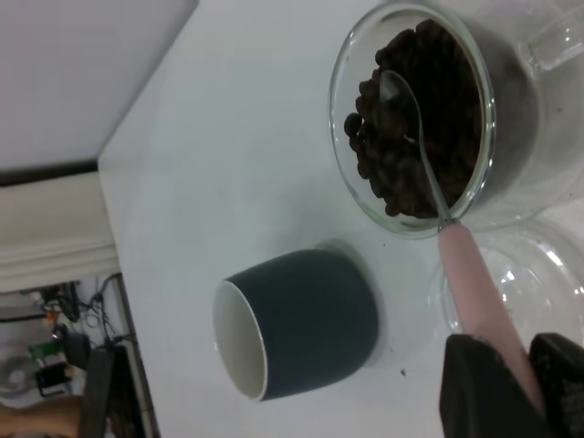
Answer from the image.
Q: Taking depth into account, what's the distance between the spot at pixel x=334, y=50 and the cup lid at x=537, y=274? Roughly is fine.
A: 18 centimeters
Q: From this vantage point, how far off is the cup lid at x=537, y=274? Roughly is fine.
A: 26 centimeters
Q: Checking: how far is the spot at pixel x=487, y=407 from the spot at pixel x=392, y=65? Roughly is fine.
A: 16 centimeters
